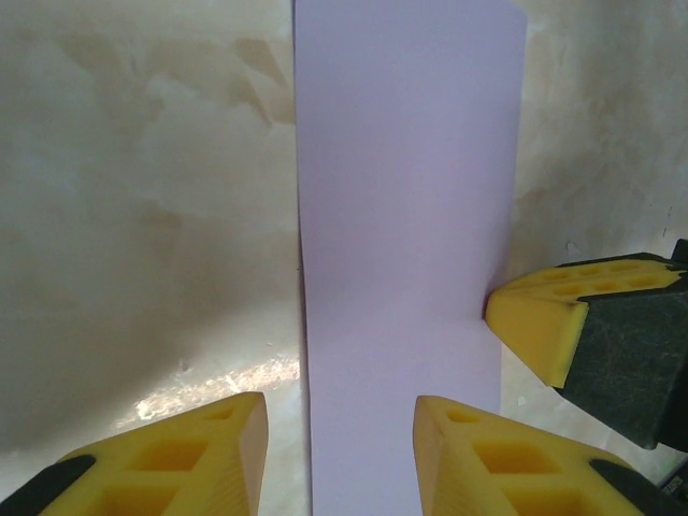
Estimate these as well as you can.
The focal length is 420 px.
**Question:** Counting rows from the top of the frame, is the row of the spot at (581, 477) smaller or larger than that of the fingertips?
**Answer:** The row number is larger for the spot at (581, 477).

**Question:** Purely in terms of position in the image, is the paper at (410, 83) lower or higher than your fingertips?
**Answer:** The paper at (410, 83) is higher in the image.

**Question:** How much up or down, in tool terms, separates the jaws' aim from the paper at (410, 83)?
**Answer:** Shift 2.5 inches up to line up.

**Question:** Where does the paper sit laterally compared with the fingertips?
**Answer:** 0.9 inches right.

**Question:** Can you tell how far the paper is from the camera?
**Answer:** Roughly 5.3 inches from the viewpoint.

